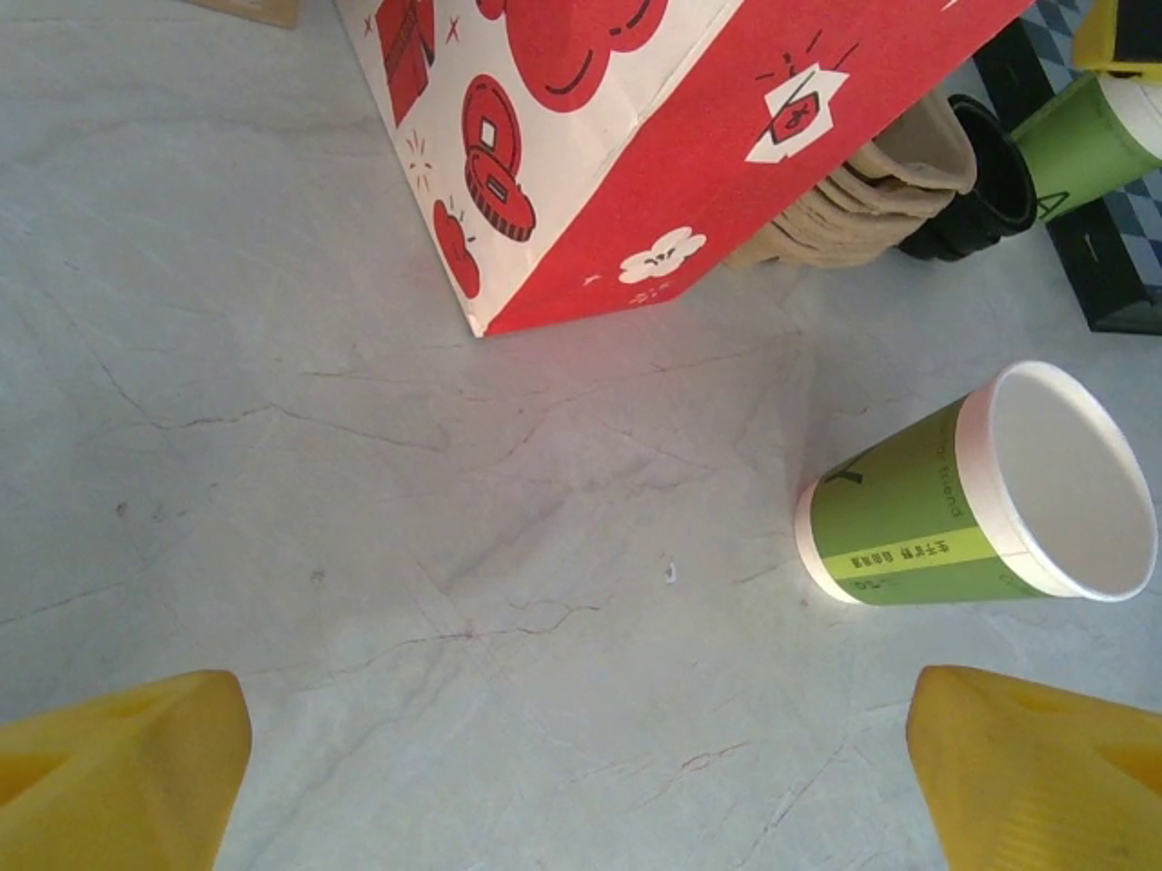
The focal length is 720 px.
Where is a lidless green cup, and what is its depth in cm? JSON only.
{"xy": [1006, 498], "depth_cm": 22.6}
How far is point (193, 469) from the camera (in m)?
0.226
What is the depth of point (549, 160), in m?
0.212
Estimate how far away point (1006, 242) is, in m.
0.512
